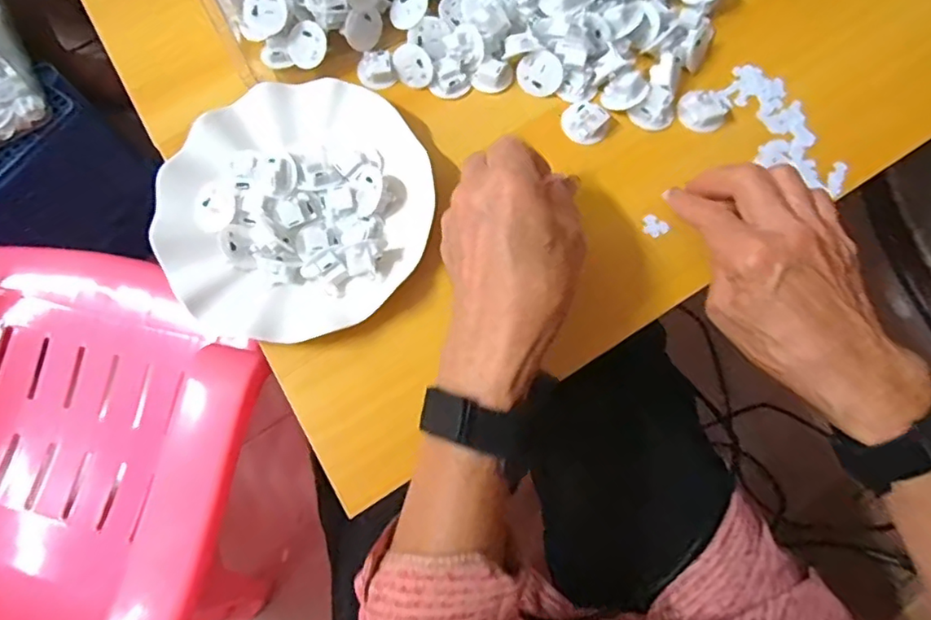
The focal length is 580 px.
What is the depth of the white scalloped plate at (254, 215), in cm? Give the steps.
Edges: (150, 222), (433, 221)
True size ≈ 18.9 cm
Apparent size = √((433 - 150)² + (222 - 221)²) = 283 px
Distance from the camera = focal length × true size / apparent size = 580 × 18.9 / 283 = 38.7 cm
